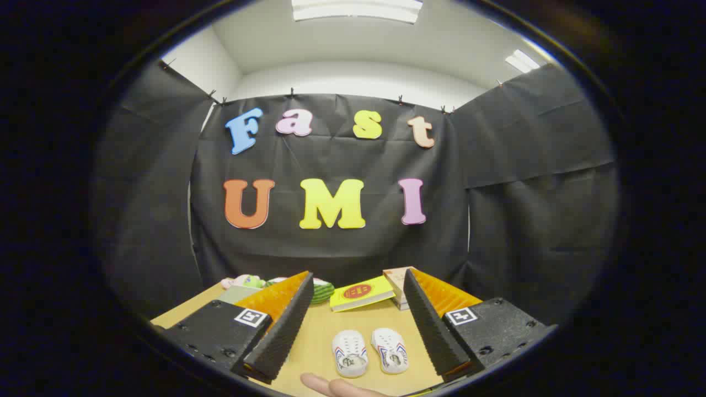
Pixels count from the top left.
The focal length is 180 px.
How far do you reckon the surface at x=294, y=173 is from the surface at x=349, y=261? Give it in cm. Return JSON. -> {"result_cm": 61.0}
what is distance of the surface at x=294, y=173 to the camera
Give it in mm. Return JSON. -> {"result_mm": 895}
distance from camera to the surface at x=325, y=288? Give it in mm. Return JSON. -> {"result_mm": 650}
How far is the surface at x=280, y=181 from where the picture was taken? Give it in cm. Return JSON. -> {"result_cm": 87.2}
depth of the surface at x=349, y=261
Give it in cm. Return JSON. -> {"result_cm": 88.6}
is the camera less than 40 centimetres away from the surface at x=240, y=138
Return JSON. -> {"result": false}
